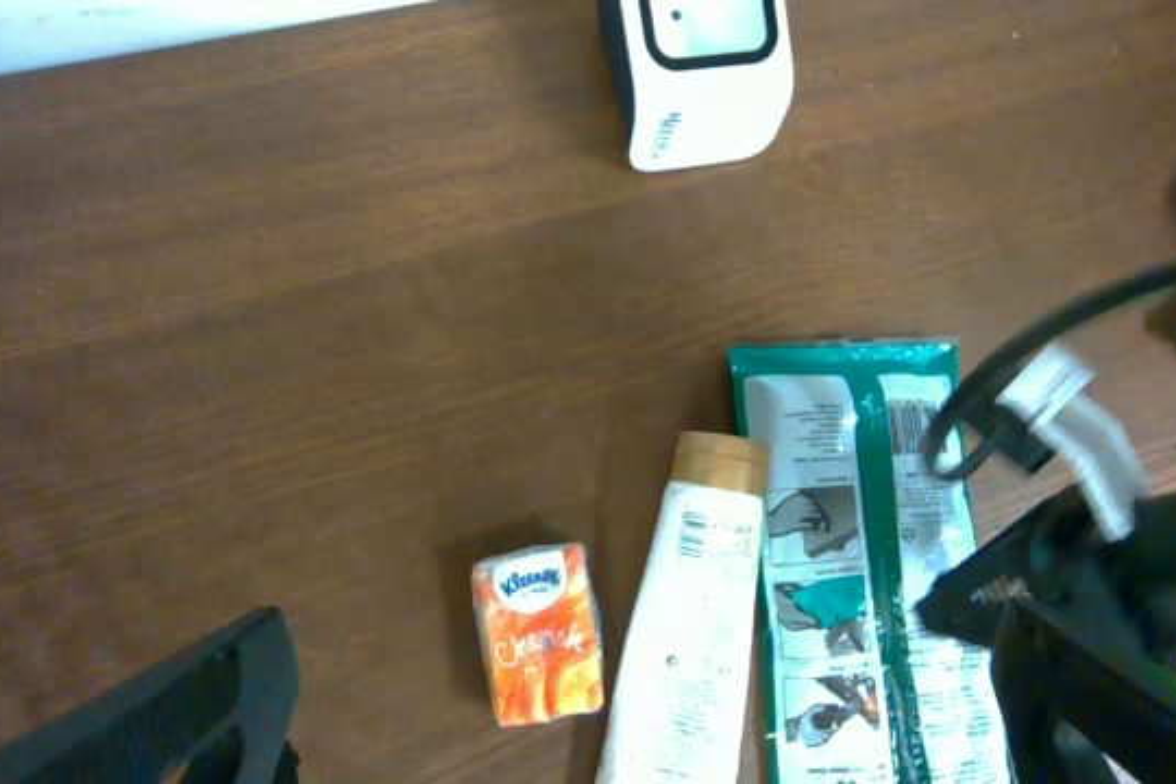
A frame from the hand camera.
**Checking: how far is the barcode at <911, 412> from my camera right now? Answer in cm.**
Approximately 39.9 centimetres.

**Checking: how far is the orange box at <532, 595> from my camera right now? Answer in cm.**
Approximately 33.4 centimetres.

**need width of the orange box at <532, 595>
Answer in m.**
0.054 metres, roughly.

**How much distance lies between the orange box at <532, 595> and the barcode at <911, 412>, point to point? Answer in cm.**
Around 22.9 centimetres.

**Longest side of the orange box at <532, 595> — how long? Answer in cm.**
Somewhere around 7.9 centimetres.

